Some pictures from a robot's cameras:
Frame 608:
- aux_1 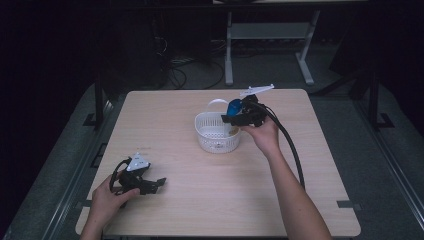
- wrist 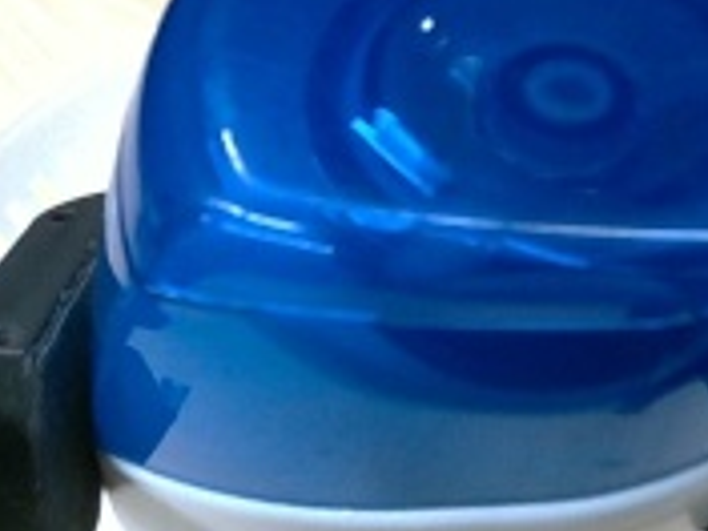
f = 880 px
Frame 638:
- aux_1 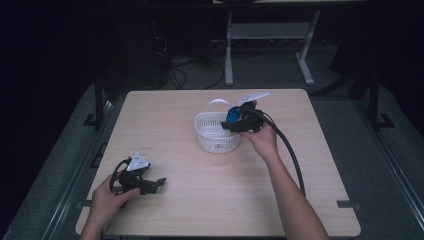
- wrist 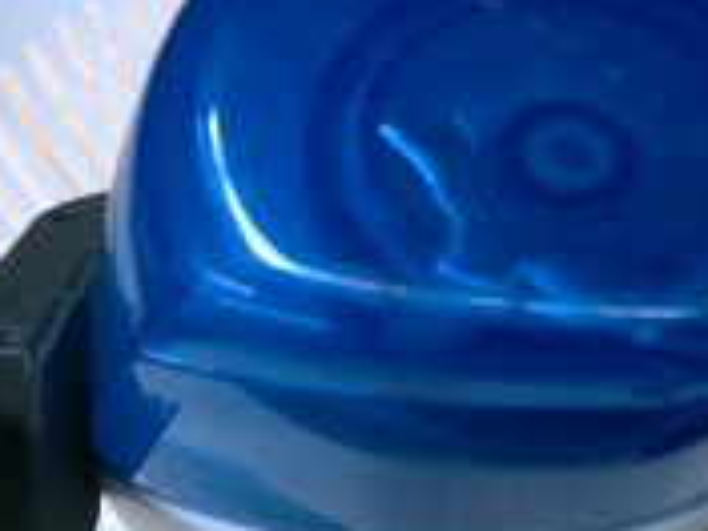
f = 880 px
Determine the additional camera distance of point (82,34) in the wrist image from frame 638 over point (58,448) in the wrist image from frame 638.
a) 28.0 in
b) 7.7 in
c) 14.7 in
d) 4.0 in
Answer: d
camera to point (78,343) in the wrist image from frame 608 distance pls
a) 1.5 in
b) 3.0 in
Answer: b
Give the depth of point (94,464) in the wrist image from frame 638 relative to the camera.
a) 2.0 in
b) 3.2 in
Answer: b
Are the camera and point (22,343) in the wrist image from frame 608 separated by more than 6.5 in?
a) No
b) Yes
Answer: a
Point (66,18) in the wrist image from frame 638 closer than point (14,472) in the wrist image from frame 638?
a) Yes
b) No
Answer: b
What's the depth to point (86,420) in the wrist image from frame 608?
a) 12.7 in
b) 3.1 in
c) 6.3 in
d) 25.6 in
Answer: b
